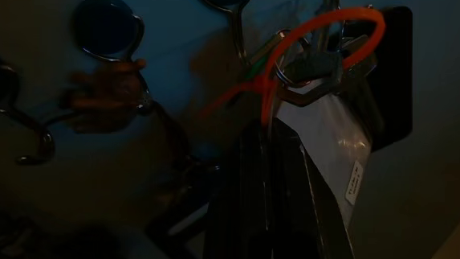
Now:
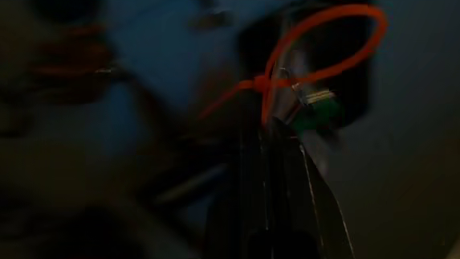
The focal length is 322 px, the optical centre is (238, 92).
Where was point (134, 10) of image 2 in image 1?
[169, 47]
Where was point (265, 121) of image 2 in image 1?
on the gripper
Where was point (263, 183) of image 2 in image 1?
on the gripper
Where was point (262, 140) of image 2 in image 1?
on the gripper
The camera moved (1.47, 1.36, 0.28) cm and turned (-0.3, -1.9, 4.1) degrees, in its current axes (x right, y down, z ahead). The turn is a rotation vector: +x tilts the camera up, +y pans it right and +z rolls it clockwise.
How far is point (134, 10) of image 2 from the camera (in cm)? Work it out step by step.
Same point in image 1: (169, 47)
Lens distortion: small
Without the rotation = (169, 47) rotated by (0.3, 1.9, -4.1) degrees = (177, 50)
Shift in x = 177 - 134 = 43 px
Pixels from centre = 177 - 238 = -61 px
Depth = (focal length * move right - pixels from centre * move ahead) / shift = (322 * 1.47 - (-61) * 0.28) / 43 = (473.34 - (-17.08)) / 43 = 490.42 / 43 = 11.4 cm
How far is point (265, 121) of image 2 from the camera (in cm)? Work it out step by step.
Same point in image 1: it moves with the camera, so can't triangulate
Depth by eye: about 10.3 cm
